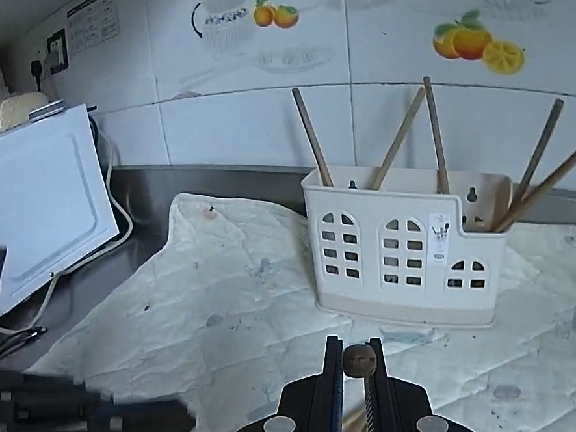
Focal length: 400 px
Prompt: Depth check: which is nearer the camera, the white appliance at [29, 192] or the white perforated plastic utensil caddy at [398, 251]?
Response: It looks like the white perforated plastic utensil caddy is nearer.

